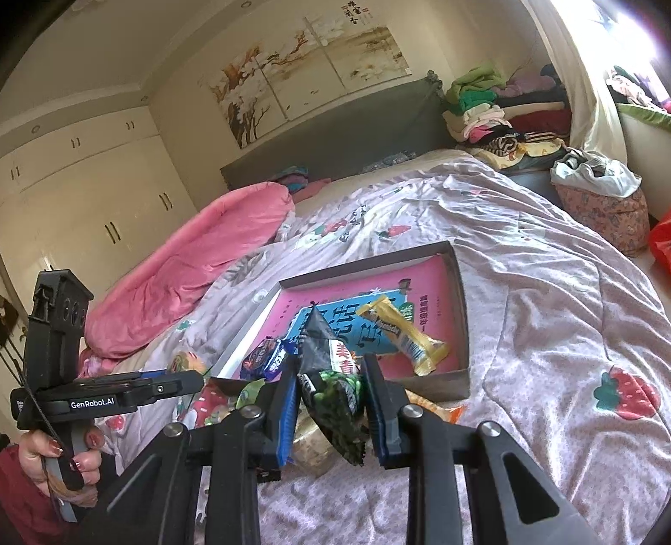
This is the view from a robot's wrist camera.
Of pixel (x=382, y=322) and pixel (x=353, y=100), the lower depth value goes to pixel (x=382, y=322).
Pixel (x=483, y=109) and pixel (x=186, y=164) differ in depth, and the closer of them is pixel (x=483, y=109).
The distance from the camera to pixel (x=193, y=132) is 236 cm.
The z-distance from the camera to pixel (x=483, y=330) is 23 cm.
The estimated depth of pixel (x=425, y=417) from the camera is 7 cm.
